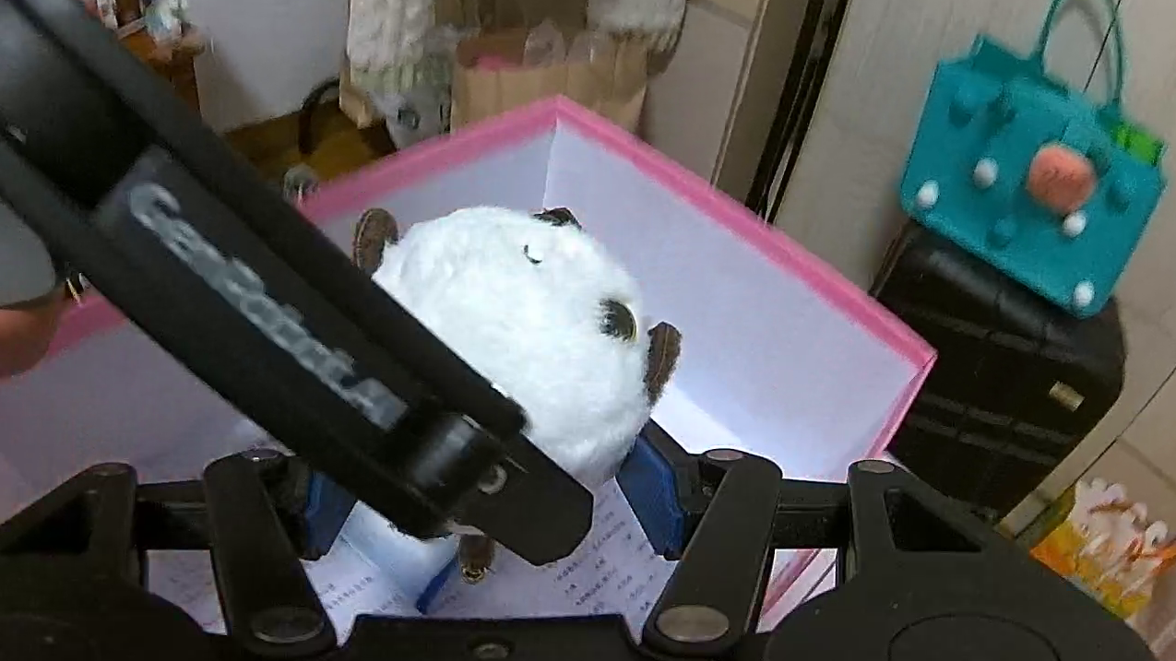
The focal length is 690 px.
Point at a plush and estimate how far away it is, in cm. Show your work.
Location: (526, 295)
Endpoints: (443, 217), (645, 422)
Size in the image = √((645 − 443)² + (422 − 217)²) = 288 px
True size ≈ 5.7 cm
Depth = focal length × true size ÷ size in the image = 690 × 5.7 ÷ 288 = 13.7 cm
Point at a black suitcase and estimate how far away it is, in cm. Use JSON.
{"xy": [1023, 379], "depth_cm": 59.5}
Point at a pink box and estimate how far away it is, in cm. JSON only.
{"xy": [798, 371], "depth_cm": 25.6}
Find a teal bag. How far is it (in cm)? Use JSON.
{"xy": [1043, 183], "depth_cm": 51.0}
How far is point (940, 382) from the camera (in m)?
0.678
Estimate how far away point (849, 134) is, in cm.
85.6
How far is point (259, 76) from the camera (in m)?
1.389
